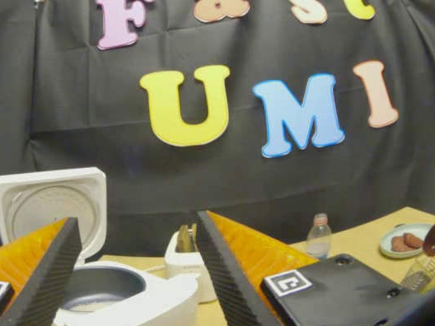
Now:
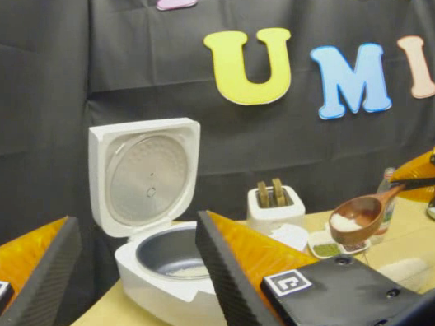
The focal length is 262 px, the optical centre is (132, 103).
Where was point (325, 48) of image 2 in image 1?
[269, 83]
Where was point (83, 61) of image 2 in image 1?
[28, 100]
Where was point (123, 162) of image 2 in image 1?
[21, 210]
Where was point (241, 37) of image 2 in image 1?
[178, 77]
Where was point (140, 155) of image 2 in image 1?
[41, 203]
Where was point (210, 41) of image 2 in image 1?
[146, 82]
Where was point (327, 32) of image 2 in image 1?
[273, 65]
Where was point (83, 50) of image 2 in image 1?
[28, 89]
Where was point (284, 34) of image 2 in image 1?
[223, 71]
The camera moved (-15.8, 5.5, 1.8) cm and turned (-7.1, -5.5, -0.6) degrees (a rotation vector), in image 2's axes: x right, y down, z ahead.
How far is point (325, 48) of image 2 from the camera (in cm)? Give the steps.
In image 1: (269, 83)
Lens distortion: too large to triangulate
Depth ≈ 81.5 cm
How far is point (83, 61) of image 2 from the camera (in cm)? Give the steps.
In image 1: (28, 100)
Lens distortion: too large to triangulate
Depth ≈ 123.7 cm
